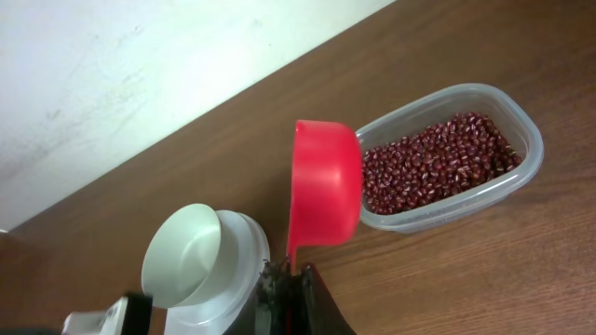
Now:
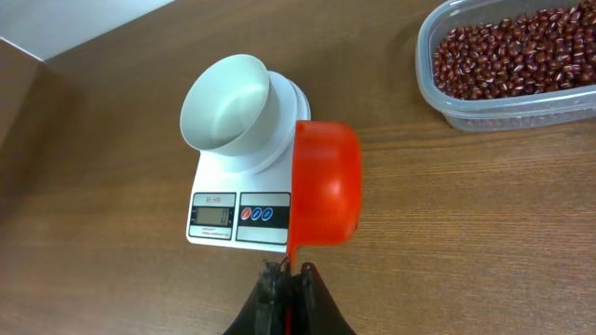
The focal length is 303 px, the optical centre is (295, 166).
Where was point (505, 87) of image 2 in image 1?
[420, 193]
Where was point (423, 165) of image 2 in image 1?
[379, 273]
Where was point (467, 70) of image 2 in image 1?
[387, 183]
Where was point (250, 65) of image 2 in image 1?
[202, 212]
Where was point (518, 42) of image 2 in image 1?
[418, 154]
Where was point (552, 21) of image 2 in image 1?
[438, 134]
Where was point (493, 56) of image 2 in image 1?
[402, 169]
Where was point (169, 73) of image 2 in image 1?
[133, 224]
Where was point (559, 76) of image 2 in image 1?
[457, 177]
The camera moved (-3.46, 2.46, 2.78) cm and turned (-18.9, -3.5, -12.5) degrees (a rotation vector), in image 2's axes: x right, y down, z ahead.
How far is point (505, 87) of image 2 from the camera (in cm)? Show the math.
Match in image 1: (420, 193)
Lens distortion: small
Corrected for the turn = (420, 193) rotated by (18.9, 3.5, 12.5) degrees = (446, 122)
Parallax in x = 446 − 505 = -59 px
Pixels from centre = 446 − 295 = 151 px
Depth = (focal length × move right − pixels from centre × move ahead) / parallax = (303 × (-3.46) − 151 × 2.78) / (-59) = (-1048.38 − 419.78) / (-59) = -1468.16 / (-59) = 24.9 cm
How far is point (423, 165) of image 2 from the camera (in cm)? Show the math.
Match in image 1: (379, 273)
Lens distortion: small
Corrected for the turn = (379, 273) rotated by (18.9, 3.5, 12.5) degrees = (379, 187)
Parallax in x = 379 − 423 = -44 px
Pixels from centre = 379 − 295 = 84 px
Depth = (focal length × move right − pixels from centre × move ahead) / parallax = (303 × (-3.46) − 84 × 2.78) / (-44) = (-1048.38 − 233.52) / (-44) = -1281.9 / (-44) = 29.1 cm
